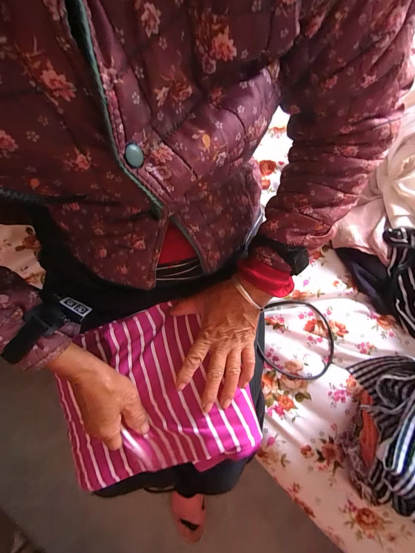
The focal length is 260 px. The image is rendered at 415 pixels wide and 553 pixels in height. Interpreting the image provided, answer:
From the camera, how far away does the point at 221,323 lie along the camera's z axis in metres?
0.325

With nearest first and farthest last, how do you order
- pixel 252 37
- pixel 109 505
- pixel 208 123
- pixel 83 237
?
pixel 252 37, pixel 208 123, pixel 83 237, pixel 109 505

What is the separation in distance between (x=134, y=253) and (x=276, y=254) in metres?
0.167

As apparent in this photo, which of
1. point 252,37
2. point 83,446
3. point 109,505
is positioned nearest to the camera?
point 252,37

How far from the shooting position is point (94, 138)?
142 mm

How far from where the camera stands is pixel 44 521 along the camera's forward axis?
2.363 ft

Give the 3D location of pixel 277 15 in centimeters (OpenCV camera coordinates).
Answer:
(3.6, -13.3, 13.1)

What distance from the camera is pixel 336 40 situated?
189mm

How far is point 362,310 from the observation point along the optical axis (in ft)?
1.534

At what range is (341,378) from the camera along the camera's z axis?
0.424 m

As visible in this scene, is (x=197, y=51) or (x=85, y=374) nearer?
(x=197, y=51)

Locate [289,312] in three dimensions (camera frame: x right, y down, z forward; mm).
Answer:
(150, 65, 469)

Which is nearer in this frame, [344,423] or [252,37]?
[252,37]

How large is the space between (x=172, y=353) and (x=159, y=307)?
0.068 metres

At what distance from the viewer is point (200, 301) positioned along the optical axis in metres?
0.344

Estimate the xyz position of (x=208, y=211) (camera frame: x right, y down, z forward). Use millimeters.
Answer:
(1, -77, 302)

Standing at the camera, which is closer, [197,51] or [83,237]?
[197,51]

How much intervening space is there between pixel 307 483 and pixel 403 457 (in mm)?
155

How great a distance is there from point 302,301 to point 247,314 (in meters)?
0.194

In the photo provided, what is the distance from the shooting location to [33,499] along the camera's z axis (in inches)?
29.25

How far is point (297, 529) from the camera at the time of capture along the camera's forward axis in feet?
2.404

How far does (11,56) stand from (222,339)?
0.303m

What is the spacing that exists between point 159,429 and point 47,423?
0.821 metres
